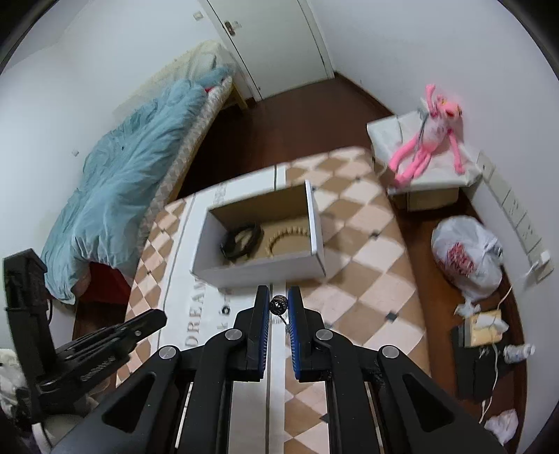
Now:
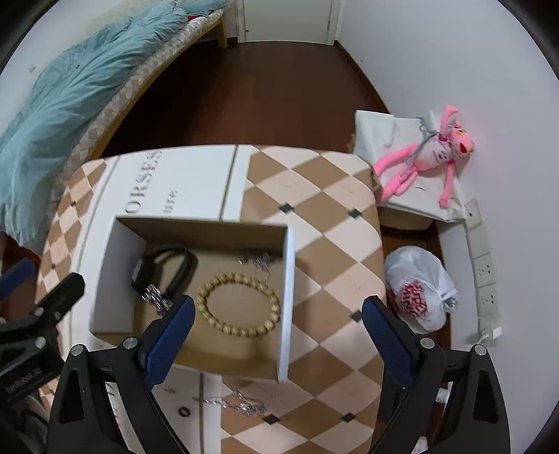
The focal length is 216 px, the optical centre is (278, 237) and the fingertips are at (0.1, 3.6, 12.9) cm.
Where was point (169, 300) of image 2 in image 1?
[247, 254]
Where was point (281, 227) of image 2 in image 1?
[302, 184]
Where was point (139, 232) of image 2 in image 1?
[224, 222]
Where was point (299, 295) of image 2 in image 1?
[330, 232]
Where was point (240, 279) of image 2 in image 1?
[291, 230]
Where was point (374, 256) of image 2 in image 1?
[377, 198]
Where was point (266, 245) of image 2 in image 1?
[302, 207]
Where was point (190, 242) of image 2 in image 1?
[258, 219]
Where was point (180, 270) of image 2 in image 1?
[252, 234]
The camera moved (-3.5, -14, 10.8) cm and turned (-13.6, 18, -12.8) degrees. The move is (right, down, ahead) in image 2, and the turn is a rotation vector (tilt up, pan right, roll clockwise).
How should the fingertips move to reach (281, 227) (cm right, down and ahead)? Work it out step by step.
In image 1: (302, 184)
Lens distortion: small
Without the rotation = (302, 184) rotated by (13.6, -18, 12.8) degrees = (251, 124)
Shift in y = 124 - 227 = -103 px
Pixels from centre = 124 - 237 = -113 px
Depth = (focal length · move down - pixels from centre · move ahead) / shift = (216 · (-14) - (-113) · 10.8) / (-103) = (-3024 - (-1220.4)) / (-103) = -1803.6 / (-103) = 17.5 cm
Right of the camera = (x - centre x) · depth / focal length = (281 - 278) · 17.5 / 216 = 0.2 cm
Down from the camera = (y - centre y) · depth / focal length = (227 - 237) · 17.5 / 216 = -0.8 cm
From the fingertips = (right, down, depth) - fingertips = (0.2, -0.8, 17.5) - (0.1, 3.6, 12.9) = (0.1, -4.4, 4.6) cm
If I closed now, would that point be between the fingertips? no
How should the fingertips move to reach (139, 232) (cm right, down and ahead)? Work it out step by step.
In image 1: (224, 222)
Lens distortion: large, but it mostly cancels out here
Without the rotation = (224, 222) rotated by (13.6, -18, 12.8) degrees = (150, 139)
Shift in y = 139 - 232 = -93 px
Pixels from centre = 139 - 237 = -98 px
Depth = (focal length · move down - pixels from centre · move ahead) / shift = (216 · (-14) - (-98) · 10.8) / (-93) = (-3024 - (-1058.4)) / (-93) = -1965.6 / (-93) = 21.1 cm
Right of the camera ≈ -15.9 cm
Down from the camera ≈ -0.6 cm
From the fingertips = (right, down, depth) - fingertips = (-15.9, -0.6, 21.1) - (0.1, 3.6, 12.9) = (-16.0, -4.2, 8.2) cm
If I closed now, would that point be between the fingertips? no
